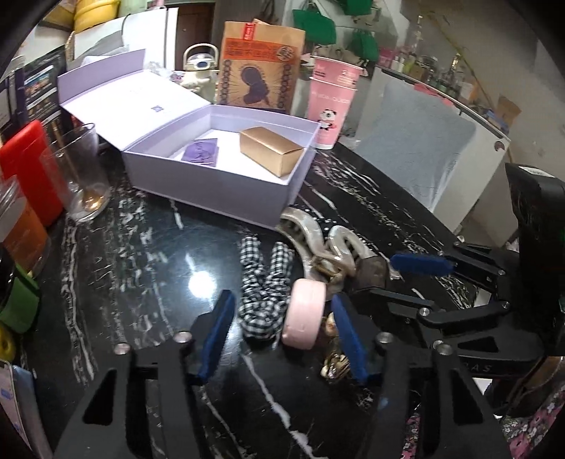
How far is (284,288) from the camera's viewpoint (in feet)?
0.528

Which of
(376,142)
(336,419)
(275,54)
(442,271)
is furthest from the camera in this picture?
(376,142)

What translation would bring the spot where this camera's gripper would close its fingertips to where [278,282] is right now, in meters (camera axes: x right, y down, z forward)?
(-0.002, -0.001, 0.033)

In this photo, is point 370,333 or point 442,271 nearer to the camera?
point 370,333

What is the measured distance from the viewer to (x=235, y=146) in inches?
13.28

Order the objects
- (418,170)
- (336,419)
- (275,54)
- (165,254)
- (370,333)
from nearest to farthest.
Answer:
(370,333), (336,419), (165,254), (275,54), (418,170)

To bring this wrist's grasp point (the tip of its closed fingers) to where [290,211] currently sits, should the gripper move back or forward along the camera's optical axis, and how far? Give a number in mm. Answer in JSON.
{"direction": "forward", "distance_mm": 67}

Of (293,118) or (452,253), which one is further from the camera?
(293,118)

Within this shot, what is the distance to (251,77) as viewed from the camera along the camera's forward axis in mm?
321

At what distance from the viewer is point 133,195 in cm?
23.5

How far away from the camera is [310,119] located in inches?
13.62

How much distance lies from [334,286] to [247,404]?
0.114 meters

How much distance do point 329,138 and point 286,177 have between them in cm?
15.0

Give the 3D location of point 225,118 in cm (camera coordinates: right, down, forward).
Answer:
(-10.8, -23.1, 36.0)

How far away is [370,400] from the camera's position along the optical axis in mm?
124

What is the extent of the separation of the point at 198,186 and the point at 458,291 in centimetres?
33.6

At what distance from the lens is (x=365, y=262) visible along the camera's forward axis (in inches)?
6.50

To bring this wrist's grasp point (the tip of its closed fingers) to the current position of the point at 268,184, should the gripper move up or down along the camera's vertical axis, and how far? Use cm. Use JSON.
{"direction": "up", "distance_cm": 8.3}

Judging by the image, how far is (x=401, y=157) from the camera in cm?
71.6

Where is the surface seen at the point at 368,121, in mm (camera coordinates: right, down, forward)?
(703, -950, 1462)

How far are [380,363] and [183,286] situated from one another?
16.1cm

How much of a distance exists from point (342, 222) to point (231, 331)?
0.569ft

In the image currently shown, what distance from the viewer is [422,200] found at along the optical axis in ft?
2.271

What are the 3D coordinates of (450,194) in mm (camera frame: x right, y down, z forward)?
(1171, -311, 1147)

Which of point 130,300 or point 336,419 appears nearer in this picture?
point 336,419

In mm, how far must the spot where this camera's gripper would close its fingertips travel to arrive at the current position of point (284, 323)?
22

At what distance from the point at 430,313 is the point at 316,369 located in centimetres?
9.1
